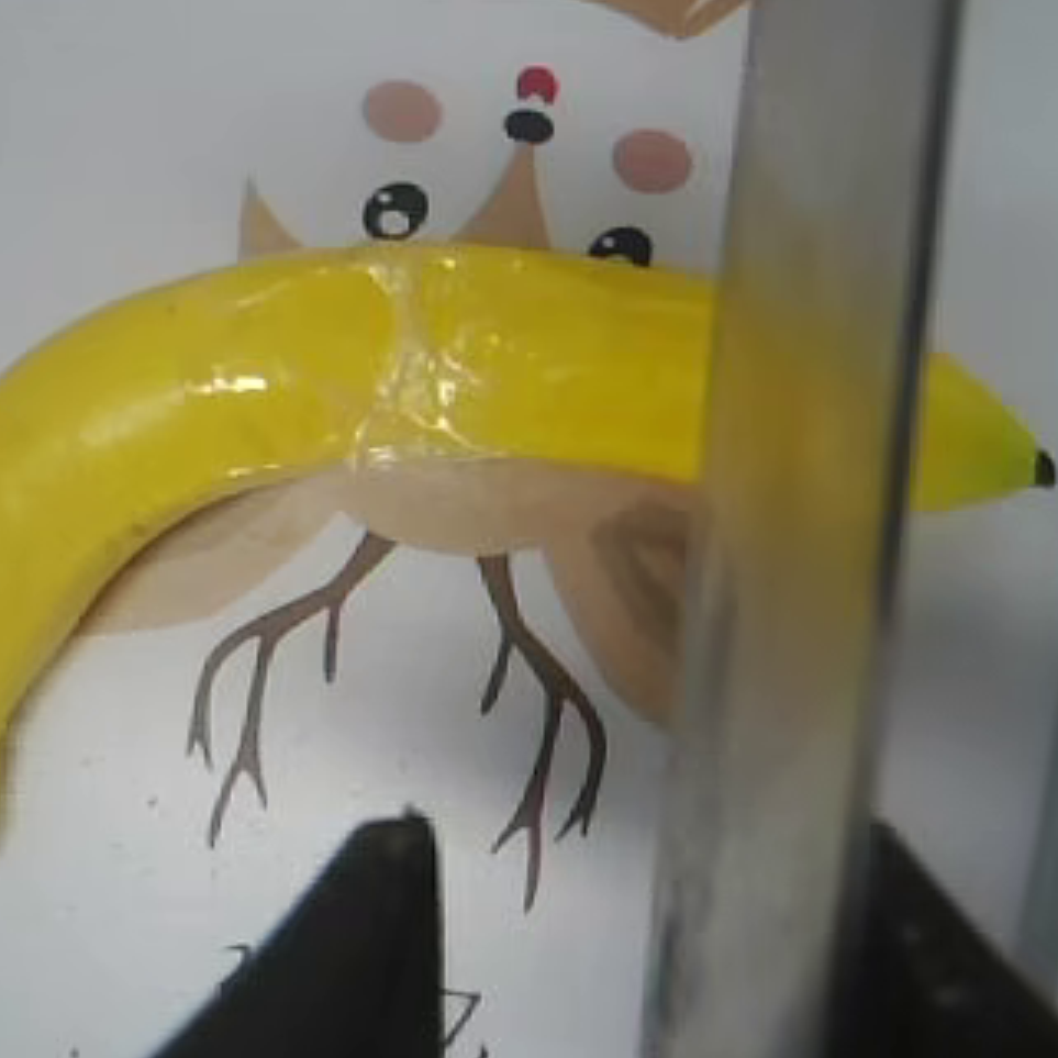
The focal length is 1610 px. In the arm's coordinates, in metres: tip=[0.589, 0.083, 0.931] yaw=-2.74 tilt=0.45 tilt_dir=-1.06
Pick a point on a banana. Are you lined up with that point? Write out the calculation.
Banana: pixel (255, 374)
Going straight down, the gripper lands at: (649, 791)
Gap right in the picture ~ -0.058 m
Gap up in the picture ~ 0.064 m
Picture right, in the arm's axes = (cos(yaw), sin(yaw)) = (cos(-2.74), sin(-2.74)) = (-0.920, -0.391)
Picture up, in the arm's axes = (-sin(yaw), cos(yaw)) = (0.391, -0.920)
Move = gap right * picture right + gap up * picture up = -0.058 * (-0.920, -0.391) + 0.064 * (0.391, -0.920) = (0.078, -0.036) m
New position = tip + move = (0.589, 0.083) + (0.078, -0.036) = (0.667, 0.047) m
Distance to move = sqrt(0.078**2 + (-0.036)**2) = 0.086 m
Lined up (within 0.02 m)? 0.086 >= 0.02, so no
